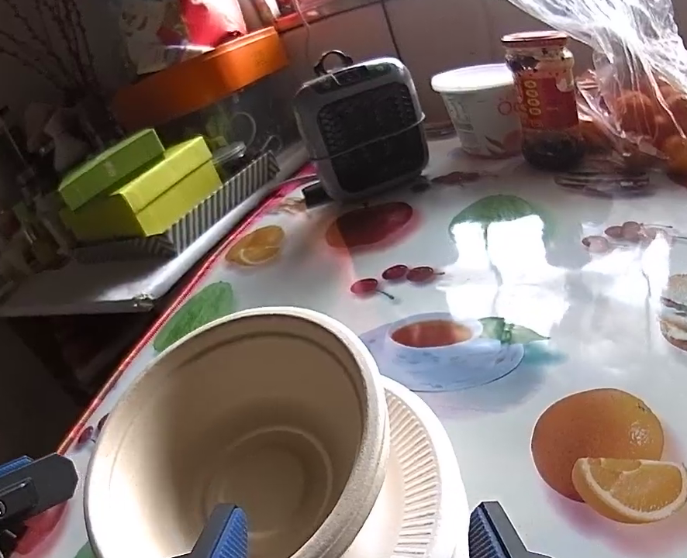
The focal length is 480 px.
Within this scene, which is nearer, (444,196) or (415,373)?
(415,373)

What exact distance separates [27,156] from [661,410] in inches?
47.90

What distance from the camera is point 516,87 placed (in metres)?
0.418

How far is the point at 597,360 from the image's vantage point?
0.229m

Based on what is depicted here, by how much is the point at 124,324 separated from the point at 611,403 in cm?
99.6

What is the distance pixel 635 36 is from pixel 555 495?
0.463 m

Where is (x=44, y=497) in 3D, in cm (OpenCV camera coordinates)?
(-11.3, 7.4, 13.8)

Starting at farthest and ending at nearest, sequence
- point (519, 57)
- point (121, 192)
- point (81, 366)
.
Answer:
point (81, 366) → point (121, 192) → point (519, 57)

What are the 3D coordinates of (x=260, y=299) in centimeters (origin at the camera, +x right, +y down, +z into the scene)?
(-7.0, 1.6, 39.7)

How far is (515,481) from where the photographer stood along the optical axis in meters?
0.189

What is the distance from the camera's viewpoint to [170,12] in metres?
0.641

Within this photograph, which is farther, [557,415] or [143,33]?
[143,33]

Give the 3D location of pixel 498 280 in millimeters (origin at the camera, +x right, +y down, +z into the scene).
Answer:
(104, -1, 312)

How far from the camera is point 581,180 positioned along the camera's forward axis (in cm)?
40.1

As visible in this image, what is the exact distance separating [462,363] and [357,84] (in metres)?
0.288

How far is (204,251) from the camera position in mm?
593

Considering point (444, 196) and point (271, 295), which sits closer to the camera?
point (271, 295)

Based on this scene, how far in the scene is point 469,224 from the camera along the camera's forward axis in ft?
1.268

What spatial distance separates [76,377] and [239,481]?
993 mm

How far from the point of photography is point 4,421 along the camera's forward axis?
901mm

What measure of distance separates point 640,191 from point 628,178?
2.9 centimetres

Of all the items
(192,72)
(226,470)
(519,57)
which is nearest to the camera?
(226,470)

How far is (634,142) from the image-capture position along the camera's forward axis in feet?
1.254
